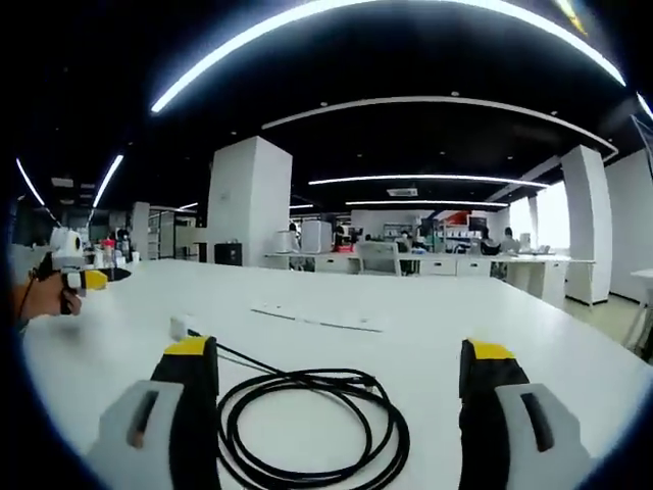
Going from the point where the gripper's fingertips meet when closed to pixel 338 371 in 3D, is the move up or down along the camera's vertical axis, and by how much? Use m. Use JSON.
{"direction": "down", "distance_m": 0.078}

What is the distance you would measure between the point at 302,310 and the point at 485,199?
6.160 m

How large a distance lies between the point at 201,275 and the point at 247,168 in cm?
257.5

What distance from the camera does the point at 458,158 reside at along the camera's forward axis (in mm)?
3622

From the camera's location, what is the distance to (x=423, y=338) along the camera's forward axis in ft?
1.012

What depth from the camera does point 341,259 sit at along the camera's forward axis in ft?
7.980

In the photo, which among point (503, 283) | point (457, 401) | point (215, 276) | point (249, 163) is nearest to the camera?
point (457, 401)

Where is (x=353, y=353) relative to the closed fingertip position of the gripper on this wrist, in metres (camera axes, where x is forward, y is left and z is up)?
(0.148, -0.009, -0.089)

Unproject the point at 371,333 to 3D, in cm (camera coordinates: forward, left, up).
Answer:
(34.6, -5.6, -14.3)

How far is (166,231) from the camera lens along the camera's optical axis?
5.632m

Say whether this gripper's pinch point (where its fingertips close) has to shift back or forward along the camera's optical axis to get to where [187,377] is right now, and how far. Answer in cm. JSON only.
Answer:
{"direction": "back", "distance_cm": 6.8}

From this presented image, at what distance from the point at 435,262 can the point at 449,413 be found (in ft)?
7.061

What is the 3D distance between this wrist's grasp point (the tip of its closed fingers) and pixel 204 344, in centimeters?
8.9

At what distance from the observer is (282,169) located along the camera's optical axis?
3.523 meters

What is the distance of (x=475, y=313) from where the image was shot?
1.272 ft

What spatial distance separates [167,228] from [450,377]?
8.143m

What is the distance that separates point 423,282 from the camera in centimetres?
78.9

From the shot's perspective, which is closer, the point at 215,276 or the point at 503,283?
the point at 503,283

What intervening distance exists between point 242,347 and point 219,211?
11.284 feet

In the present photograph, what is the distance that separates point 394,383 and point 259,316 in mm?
309

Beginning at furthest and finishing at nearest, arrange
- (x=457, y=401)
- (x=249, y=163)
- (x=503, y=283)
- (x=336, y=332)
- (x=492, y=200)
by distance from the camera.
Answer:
1. (x=492, y=200)
2. (x=249, y=163)
3. (x=503, y=283)
4. (x=336, y=332)
5. (x=457, y=401)

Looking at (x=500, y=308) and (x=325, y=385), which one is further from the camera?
(x=500, y=308)

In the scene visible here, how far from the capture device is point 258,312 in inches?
17.13

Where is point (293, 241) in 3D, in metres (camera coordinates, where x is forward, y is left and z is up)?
(2.937, 0.627, 0.113)

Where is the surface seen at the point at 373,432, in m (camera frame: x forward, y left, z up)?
(0.128, -0.029, -0.150)

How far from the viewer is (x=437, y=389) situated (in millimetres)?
177

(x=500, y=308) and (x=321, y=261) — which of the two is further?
(x=321, y=261)
